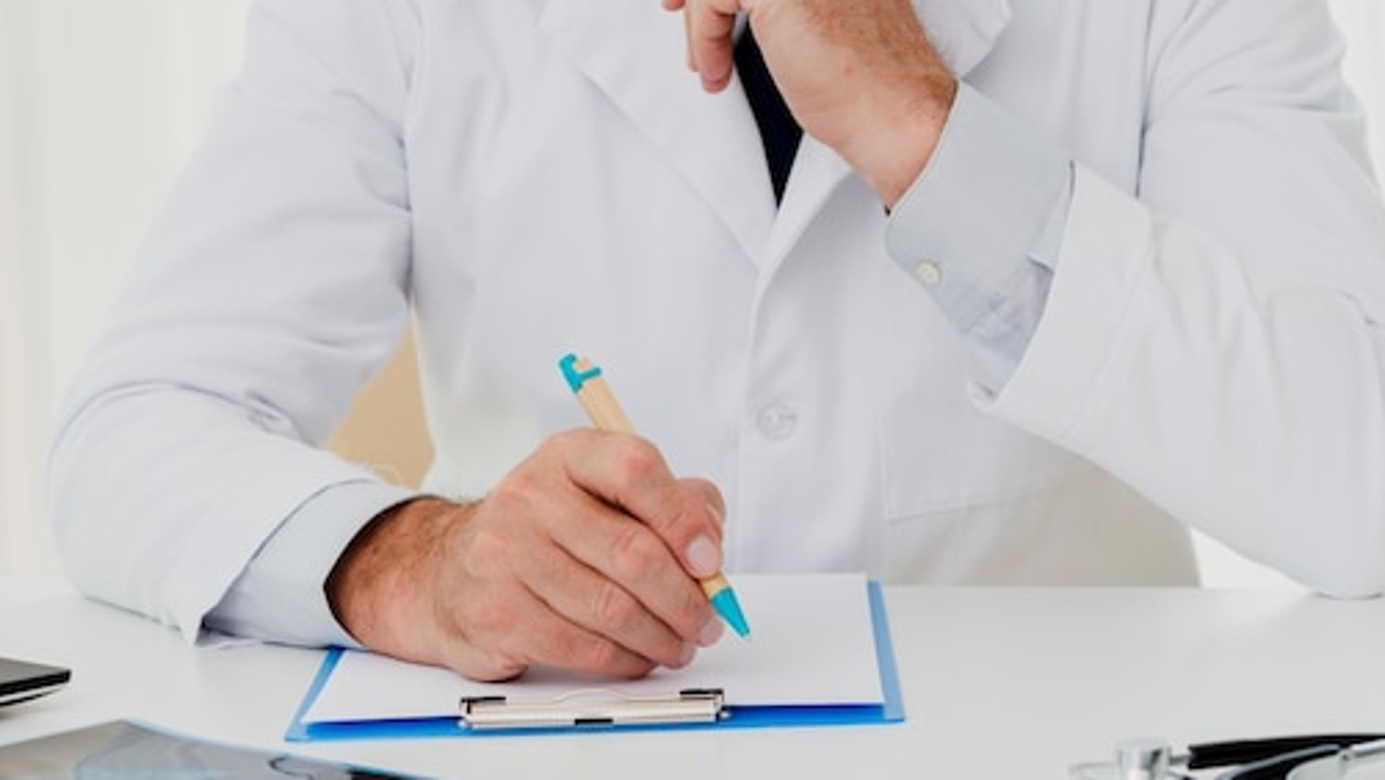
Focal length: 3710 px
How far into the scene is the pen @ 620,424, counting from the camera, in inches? 64.4 in
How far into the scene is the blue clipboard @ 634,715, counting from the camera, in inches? 60.4 in
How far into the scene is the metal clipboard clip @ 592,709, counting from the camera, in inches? 60.5 in
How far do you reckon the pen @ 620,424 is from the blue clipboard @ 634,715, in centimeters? 15.5 cm
